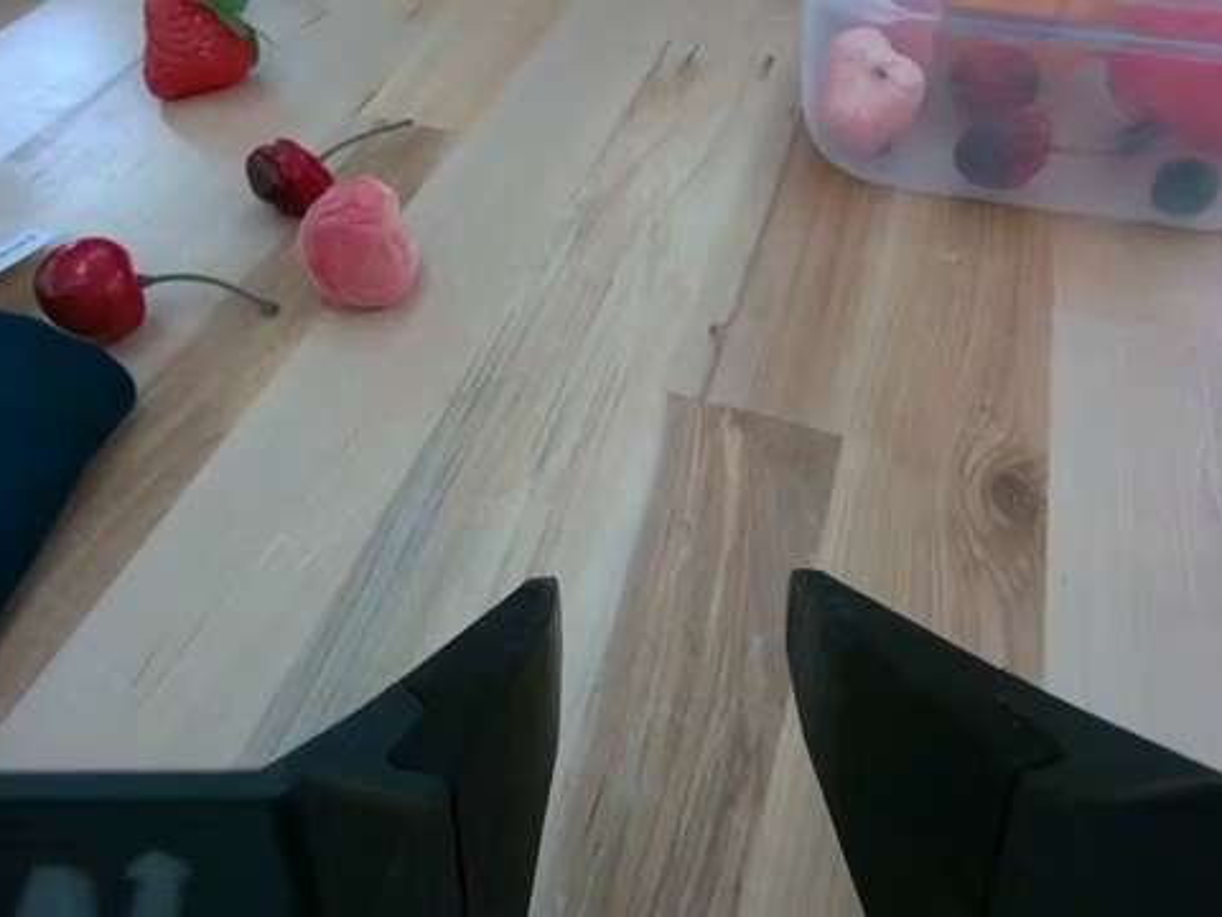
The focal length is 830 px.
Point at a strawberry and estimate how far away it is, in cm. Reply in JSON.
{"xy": [215, 36], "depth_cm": 25.8}
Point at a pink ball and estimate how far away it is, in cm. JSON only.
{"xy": [357, 245], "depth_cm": 19.7}
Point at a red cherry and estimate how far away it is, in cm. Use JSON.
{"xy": [90, 284], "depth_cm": 19.1}
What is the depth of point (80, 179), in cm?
24.6
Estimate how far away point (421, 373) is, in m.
0.196
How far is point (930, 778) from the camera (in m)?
0.069
